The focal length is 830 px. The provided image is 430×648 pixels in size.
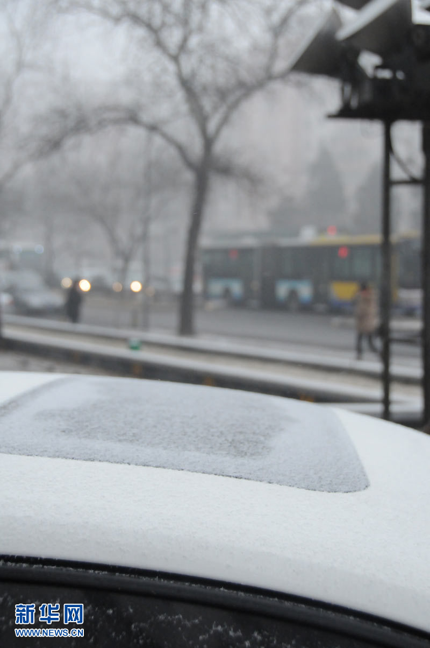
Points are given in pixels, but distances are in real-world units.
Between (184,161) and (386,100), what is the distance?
50.8ft

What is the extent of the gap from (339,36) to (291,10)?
1413cm

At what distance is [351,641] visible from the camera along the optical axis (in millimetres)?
1337

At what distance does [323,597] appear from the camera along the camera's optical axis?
1368mm

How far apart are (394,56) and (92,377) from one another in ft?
12.9

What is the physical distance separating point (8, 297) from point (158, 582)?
36.9 metres

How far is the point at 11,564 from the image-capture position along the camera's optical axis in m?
1.40

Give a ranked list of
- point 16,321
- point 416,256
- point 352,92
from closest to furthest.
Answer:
point 352,92, point 16,321, point 416,256

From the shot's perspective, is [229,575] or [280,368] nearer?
[229,575]

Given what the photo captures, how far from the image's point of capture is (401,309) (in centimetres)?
3328

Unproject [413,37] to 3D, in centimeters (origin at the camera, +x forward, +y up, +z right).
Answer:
(552, 191, 132)

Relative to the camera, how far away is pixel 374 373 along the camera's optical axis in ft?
41.3

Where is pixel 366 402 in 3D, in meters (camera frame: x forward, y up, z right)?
(8.62, -0.81, 1.58)

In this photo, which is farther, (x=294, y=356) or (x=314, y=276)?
(x=314, y=276)

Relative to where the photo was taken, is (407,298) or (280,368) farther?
(407,298)

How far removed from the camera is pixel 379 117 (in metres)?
6.15

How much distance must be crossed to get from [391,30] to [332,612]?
16.0ft

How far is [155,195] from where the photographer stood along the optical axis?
4475 centimetres

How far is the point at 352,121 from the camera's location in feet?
26.9

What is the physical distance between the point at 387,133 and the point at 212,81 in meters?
13.7

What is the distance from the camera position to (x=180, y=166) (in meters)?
36.8

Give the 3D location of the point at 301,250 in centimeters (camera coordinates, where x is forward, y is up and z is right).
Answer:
(3850, 341, 403)

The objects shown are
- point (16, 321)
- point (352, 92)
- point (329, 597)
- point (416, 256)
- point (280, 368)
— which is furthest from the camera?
point (416, 256)
